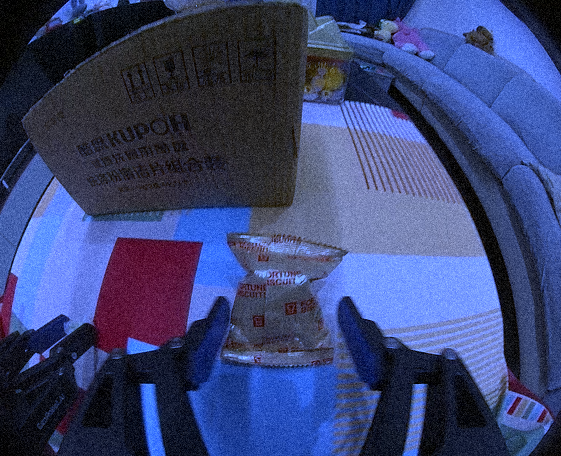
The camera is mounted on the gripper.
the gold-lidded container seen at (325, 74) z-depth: 24.7 cm
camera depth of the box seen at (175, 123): 9.9 cm
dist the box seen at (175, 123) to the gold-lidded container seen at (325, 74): 26.4 cm
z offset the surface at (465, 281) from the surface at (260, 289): 4.6 cm
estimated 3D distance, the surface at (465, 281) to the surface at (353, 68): 63.2 cm
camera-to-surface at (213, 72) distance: 7.6 cm
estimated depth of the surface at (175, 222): 17.2 cm
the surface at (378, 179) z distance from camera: 20.4 cm
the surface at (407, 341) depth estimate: 12.5 cm
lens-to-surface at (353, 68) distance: 46.1 cm
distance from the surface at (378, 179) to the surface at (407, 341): 15.8 cm
